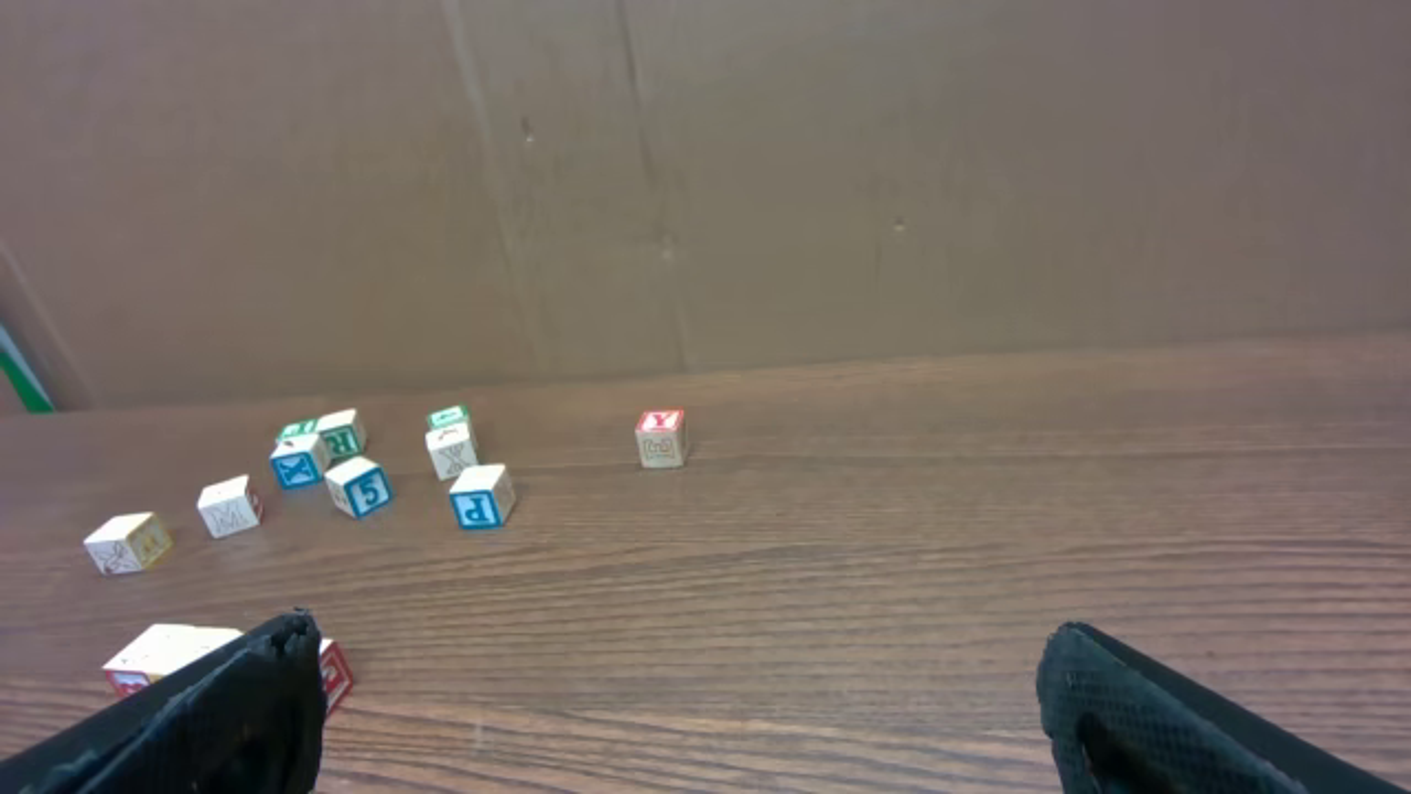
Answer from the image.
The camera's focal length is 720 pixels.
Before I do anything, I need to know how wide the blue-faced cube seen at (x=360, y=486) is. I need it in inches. 1.5 in
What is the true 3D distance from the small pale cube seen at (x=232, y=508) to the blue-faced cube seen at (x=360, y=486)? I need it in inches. 3.8 in
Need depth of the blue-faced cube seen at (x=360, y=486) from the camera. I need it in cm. 50.6 cm
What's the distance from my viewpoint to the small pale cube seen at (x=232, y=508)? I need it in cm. 51.0 cm
